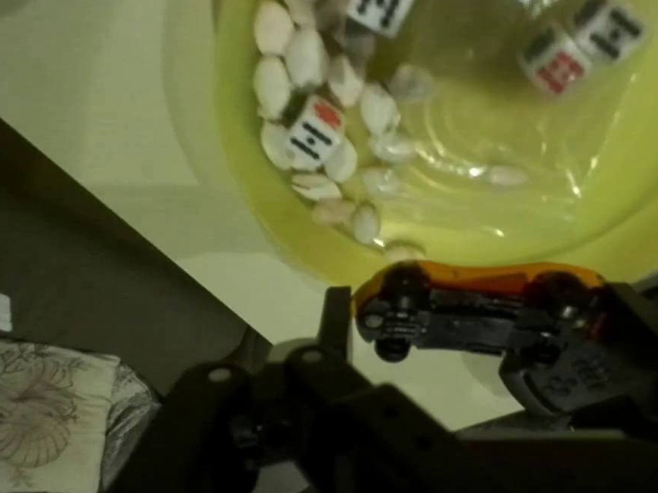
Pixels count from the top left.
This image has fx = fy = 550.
Q: Compute the depth difference, the point at 434,177 minus the point at 513,43. Measure in mm.
A: about 34 millimeters
Q: Compute the depth difference, the point at 468,86 minus the point at 438,272. Measure in mm.
A: about 27 millimeters
Q: Compute the depth difference, the point at 443,258 minus the point at 372,150. Measure in mm.
A: about 40 millimeters
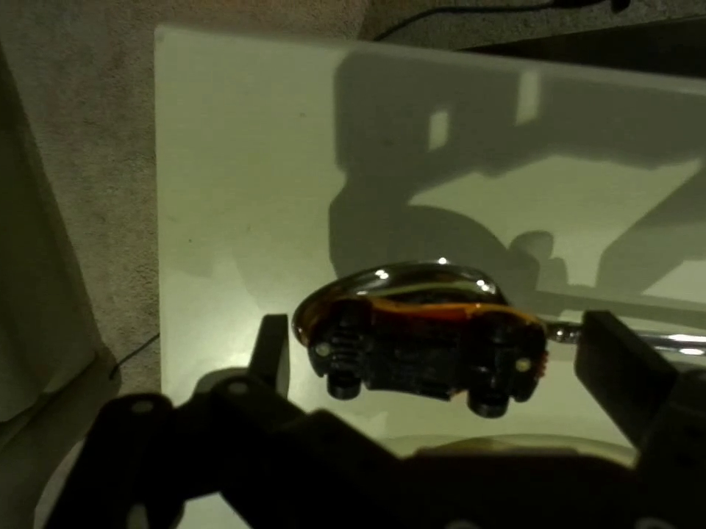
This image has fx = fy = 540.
Q: Compute the depth difference, the metal spoon @ 705,342 minus the point at 696,489. Measure in mm.
A: about 91 millimeters
